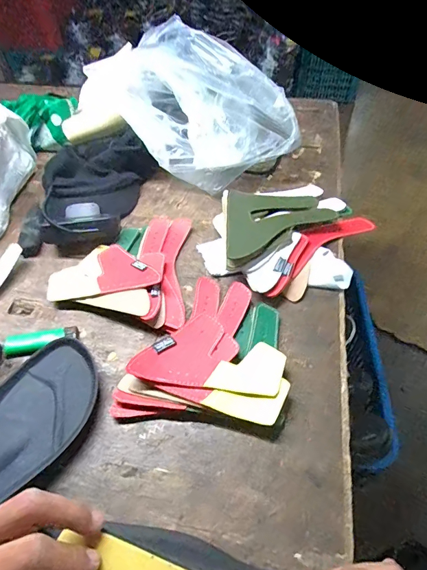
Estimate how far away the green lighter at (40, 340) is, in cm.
44.2
